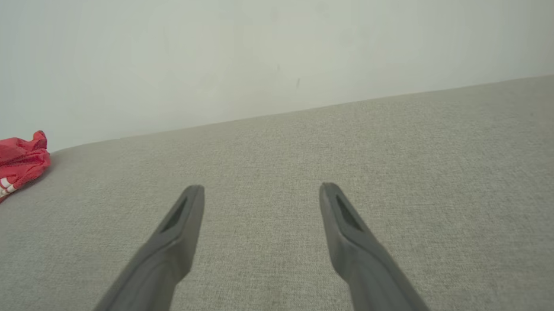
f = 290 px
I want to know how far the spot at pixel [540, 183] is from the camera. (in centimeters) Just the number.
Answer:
20.3
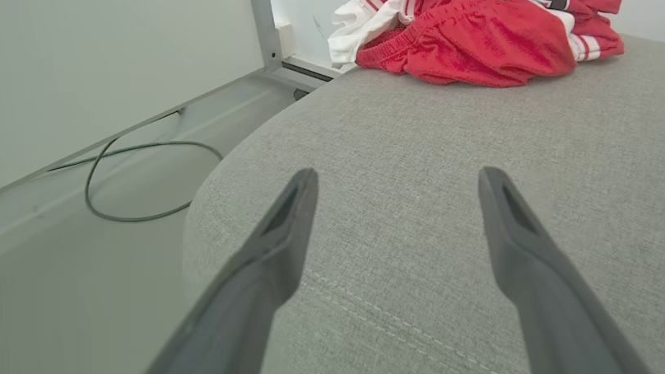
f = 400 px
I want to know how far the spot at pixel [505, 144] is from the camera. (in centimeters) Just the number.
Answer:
27.6
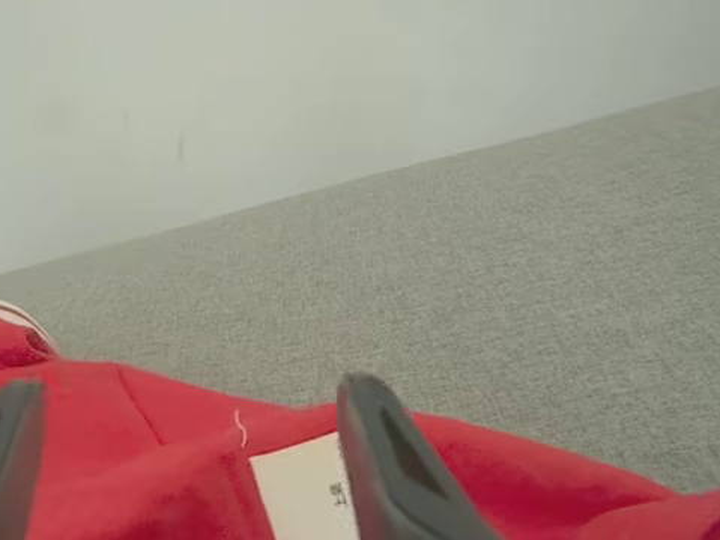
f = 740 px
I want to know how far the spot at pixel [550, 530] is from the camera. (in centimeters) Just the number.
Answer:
16.7
